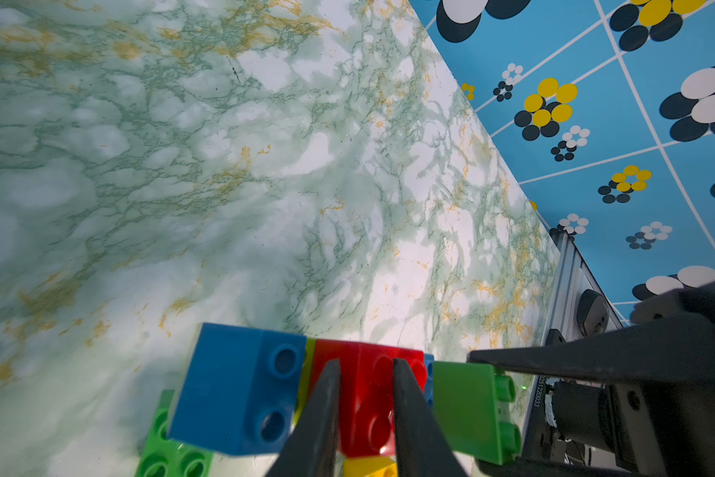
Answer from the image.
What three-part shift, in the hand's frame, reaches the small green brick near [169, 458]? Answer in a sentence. The three-part move needed to put the fingertips on the small green brick near [169, 458] is 0.09 m to the left, 0.06 m down and 0.00 m forward.
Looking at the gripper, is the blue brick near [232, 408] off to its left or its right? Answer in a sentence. Aligning the TCP with the blue brick near [232, 408] requires a shift to the left.
